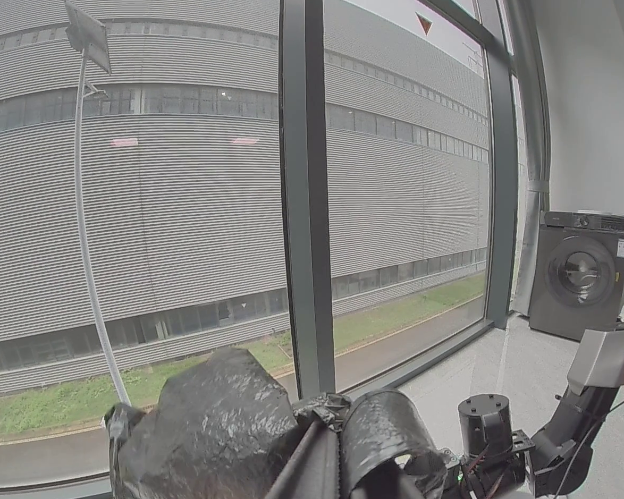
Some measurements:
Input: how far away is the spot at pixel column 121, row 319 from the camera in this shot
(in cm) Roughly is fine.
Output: I'd say 65 cm.
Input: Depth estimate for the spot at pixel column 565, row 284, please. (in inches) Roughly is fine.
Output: 52 in, roughly.
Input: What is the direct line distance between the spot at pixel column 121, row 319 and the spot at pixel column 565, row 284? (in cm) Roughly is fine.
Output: Just about 222 cm.
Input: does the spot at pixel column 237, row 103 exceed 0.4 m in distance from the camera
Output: Yep
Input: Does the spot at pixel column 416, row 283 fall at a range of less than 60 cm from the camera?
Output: Nope
